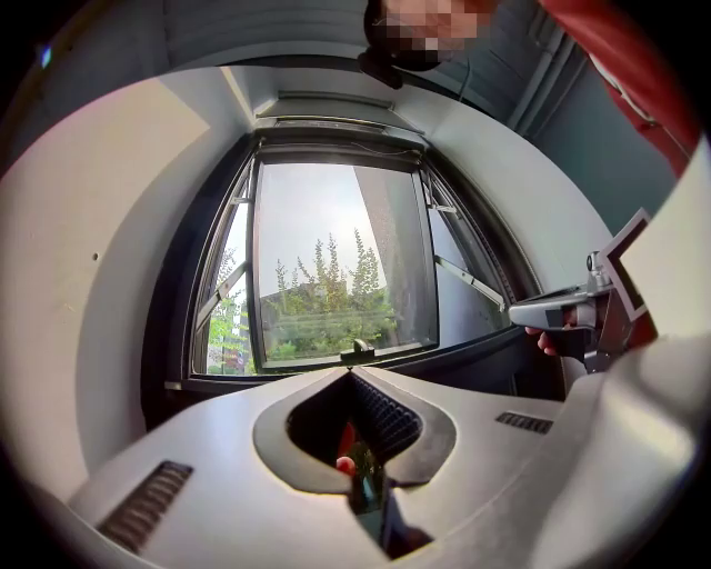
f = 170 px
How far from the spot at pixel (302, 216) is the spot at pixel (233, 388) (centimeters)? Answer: 54
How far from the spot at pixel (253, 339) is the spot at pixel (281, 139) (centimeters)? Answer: 70
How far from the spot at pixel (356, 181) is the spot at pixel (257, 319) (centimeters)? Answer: 62
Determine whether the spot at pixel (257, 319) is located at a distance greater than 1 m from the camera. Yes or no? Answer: no
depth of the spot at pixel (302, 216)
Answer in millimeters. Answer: 553
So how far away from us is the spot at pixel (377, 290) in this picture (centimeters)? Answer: 62
